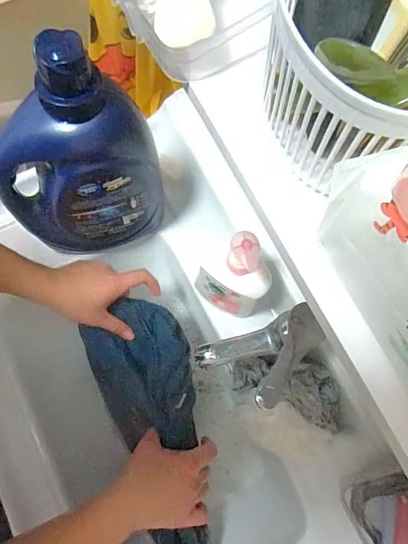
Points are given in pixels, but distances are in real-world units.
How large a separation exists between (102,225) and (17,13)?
441mm

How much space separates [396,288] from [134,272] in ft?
1.30

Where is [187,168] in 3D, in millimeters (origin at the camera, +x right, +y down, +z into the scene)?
(-26, -159, 616)

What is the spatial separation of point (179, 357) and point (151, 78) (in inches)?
16.87

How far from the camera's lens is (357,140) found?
0.592 feet

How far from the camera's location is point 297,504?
531 mm

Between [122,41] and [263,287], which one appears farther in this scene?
[122,41]

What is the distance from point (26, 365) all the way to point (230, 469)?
35.2 centimetres

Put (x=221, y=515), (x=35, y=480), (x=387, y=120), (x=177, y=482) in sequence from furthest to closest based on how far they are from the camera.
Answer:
(x=221, y=515)
(x=35, y=480)
(x=177, y=482)
(x=387, y=120)

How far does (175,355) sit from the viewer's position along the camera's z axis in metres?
0.53

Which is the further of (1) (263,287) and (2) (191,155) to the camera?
(2) (191,155)

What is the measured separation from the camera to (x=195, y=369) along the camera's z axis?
2.096ft

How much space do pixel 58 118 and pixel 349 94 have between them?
0.30 metres

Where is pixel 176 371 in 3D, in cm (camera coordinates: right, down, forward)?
(-3.8, 13.5, 51.7)

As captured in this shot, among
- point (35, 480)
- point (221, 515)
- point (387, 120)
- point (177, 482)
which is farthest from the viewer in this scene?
point (221, 515)

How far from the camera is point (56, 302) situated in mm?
468

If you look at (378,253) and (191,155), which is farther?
(191,155)

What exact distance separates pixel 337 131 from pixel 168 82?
1.689 feet

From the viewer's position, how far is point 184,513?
1.426 feet

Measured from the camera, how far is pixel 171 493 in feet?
1.35

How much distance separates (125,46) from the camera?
582 mm

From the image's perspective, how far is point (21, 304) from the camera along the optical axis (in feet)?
1.78

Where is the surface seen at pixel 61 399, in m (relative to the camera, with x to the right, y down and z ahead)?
(-0.206, 0.185, 0.547)
